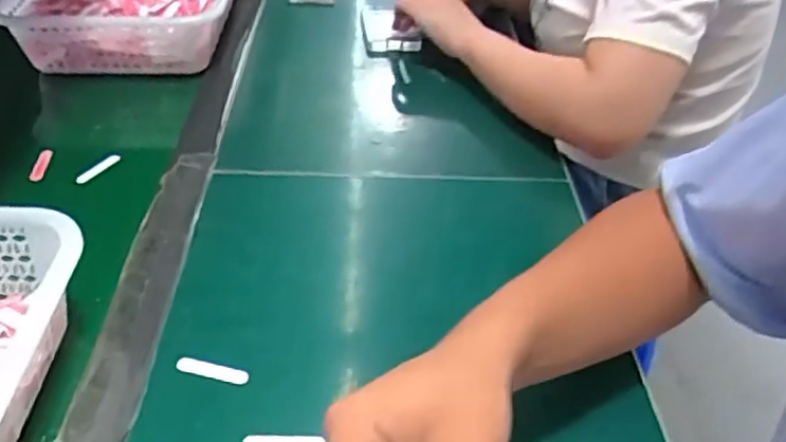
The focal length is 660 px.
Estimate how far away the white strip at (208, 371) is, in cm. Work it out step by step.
Endpoints: (176, 362), (248, 380)
Actual span ≈ 5.2 cm
Span in the image = sqrt((248 - 176)^2 + (380 - 362)^2) = 74 px
Distance from the camera = focal length * actual span / span in the image = 660 * 5.2 / 74 = 46.4 cm
